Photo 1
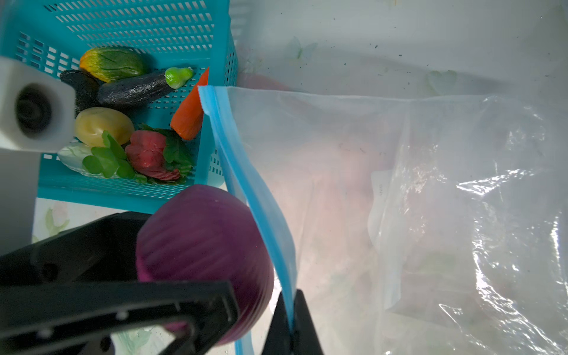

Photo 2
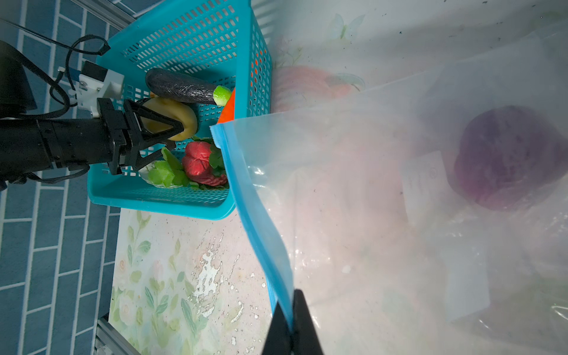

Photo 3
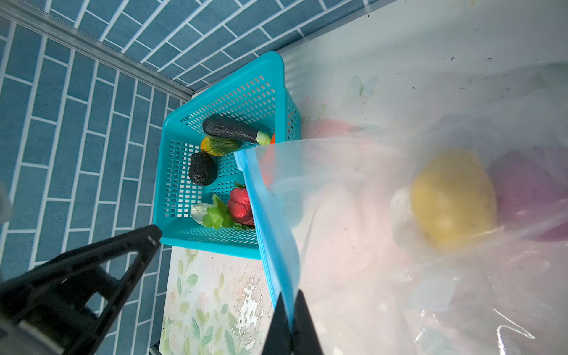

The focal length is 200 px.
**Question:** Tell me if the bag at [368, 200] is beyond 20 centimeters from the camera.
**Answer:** Yes

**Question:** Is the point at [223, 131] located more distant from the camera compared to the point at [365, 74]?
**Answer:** Yes

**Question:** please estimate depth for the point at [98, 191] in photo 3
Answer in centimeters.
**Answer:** 49.2 centimeters

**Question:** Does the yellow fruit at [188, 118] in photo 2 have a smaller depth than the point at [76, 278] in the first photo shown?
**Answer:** No

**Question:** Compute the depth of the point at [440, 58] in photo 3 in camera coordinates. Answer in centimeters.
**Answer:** 25.4 centimeters

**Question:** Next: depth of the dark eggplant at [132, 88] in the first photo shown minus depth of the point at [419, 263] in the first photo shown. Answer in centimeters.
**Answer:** 5.7 centimeters

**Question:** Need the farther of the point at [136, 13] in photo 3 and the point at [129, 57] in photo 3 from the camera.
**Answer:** The point at [129, 57] in photo 3

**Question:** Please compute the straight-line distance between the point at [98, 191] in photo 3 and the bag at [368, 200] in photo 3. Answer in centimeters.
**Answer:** 61.8 centimeters

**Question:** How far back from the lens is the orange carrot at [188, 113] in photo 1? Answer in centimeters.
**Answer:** 27.1 centimeters

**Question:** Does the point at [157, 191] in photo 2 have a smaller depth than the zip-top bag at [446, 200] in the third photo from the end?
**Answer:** No

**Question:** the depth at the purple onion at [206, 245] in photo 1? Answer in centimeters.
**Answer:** 8.1 centimeters

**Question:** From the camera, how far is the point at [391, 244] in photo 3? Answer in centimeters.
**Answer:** 24.7 centimeters

